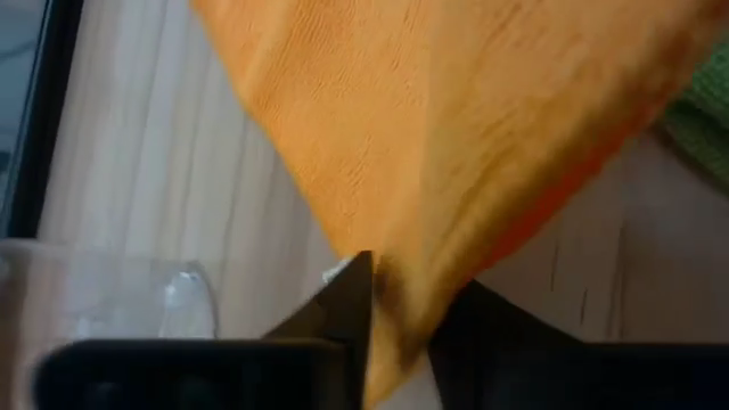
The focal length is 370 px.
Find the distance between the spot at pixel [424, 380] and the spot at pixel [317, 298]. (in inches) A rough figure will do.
3 inches
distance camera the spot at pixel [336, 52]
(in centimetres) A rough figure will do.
15 centimetres
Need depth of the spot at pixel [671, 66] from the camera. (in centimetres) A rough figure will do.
8 centimetres
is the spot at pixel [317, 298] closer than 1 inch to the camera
nope
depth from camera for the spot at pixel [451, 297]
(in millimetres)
76 millimetres
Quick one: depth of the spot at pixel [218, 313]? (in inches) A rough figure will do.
7 inches
